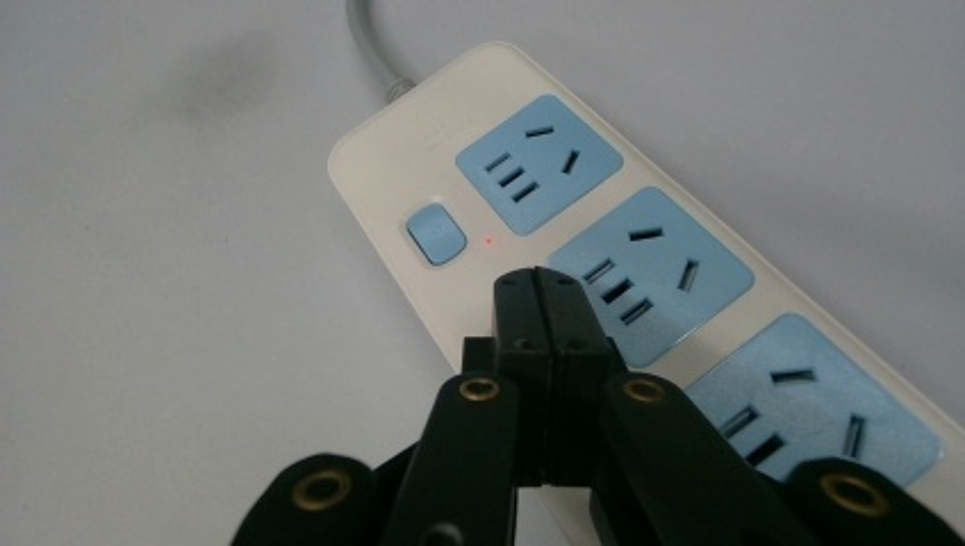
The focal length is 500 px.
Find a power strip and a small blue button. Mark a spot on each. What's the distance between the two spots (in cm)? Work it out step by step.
Power strip: pixel (495, 185), depth: about 13.2 cm
Small blue button: pixel (438, 233), depth: about 13.0 cm
Difference in the image plane: about 2.0 cm
Depth difference = 13.2 - 13.0 = 0.2 cm
Total distance = sqrt(difference in the image plane^2 + depth difference^2) = sqrt(2.0^2 + 0.2^2) = 2.0 cm
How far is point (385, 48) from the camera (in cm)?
20.7
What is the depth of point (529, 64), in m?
0.15
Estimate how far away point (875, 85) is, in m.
0.15
